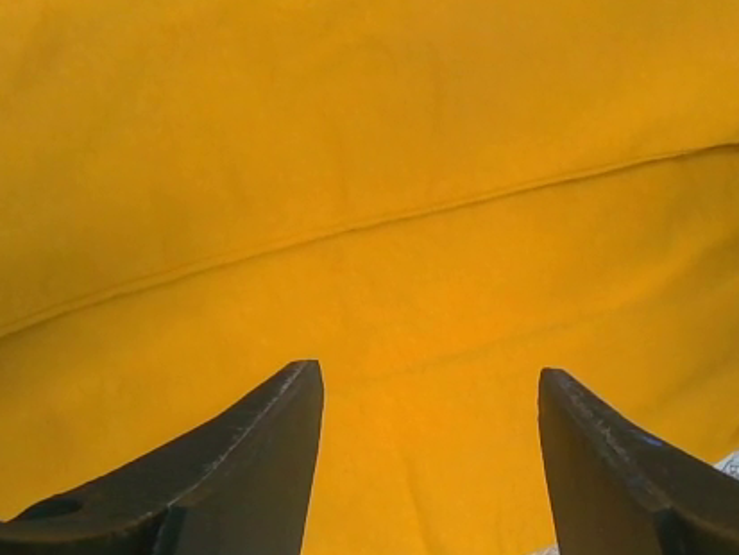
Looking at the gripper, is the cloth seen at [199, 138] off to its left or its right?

The cloth seen at [199, 138] lies to the gripper's left.

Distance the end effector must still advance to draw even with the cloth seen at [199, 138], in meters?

The cloth seen at [199, 138] lies ahead of the gripper tips, along the gripper axis, by 0.124 m.

